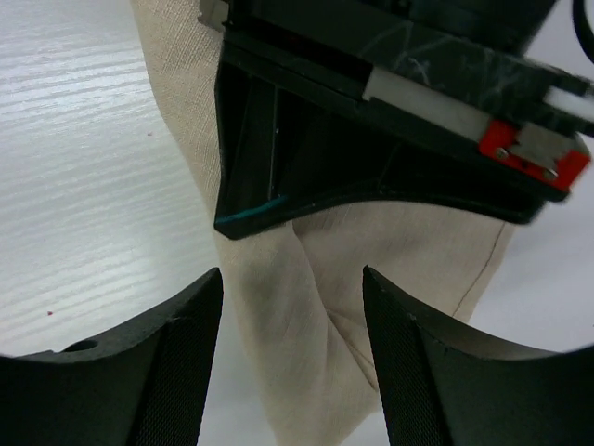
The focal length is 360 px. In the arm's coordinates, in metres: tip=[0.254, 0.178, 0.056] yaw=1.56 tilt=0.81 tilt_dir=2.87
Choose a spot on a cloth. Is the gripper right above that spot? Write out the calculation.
Cloth: pixel (291, 278)
Going straight down, the gripper lands at: (278, 264)
Error right in the picture: about 0.007 m
Error up in the picture: about -0.008 m
Picture right, in the arm's axes = (cos(yaw), sin(yaw)) = (cos(1.56), sin(1.56)) = (0.011, 1.000)
Picture up, in the arm's axes = (-sin(yaw), cos(yaw)) = (-1.000, 0.011)
Move = error right * picture right + error up * picture up = 0.007 * (0.011, 1.000) + (-0.008) * (-1.000, 0.011) = (0.008, 0.007) m
New position = tip + move = (0.254, 0.178) + (0.008, 0.007) = (0.262, 0.185) m
Length of the move = sqrt(0.008^2 + 0.007^2) = 0.011 m
Lined up (within 0.02 m)? 0.011 < 0.02, so yes
